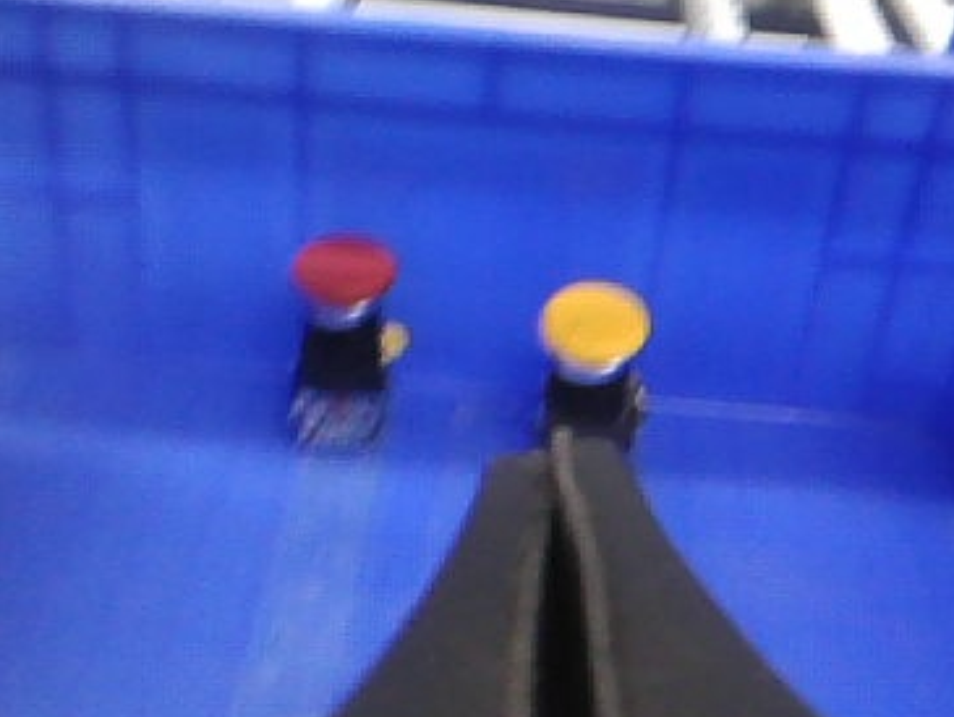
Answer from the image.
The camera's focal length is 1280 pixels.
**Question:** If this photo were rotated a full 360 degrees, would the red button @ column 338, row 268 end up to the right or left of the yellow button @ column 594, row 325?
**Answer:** Left.

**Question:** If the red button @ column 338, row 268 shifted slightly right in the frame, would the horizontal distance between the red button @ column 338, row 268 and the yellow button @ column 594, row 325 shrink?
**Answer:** Yes.

